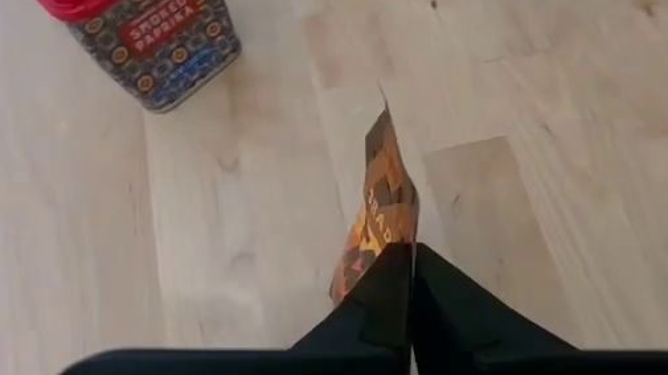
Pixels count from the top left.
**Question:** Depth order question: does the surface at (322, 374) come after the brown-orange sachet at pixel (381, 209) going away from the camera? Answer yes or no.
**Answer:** no

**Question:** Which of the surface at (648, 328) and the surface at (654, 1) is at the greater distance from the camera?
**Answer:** surface at (654, 1)

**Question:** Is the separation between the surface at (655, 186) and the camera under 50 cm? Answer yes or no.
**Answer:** yes

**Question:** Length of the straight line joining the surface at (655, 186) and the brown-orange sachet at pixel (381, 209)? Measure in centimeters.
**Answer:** 17.3

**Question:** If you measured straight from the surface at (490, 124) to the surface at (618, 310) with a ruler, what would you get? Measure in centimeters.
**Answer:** 11.1

